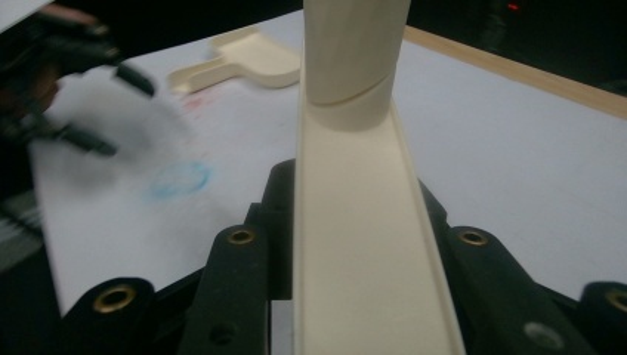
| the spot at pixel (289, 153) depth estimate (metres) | 0.307 |
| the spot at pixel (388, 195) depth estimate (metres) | 0.082 |
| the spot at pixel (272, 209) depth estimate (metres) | 0.085 |
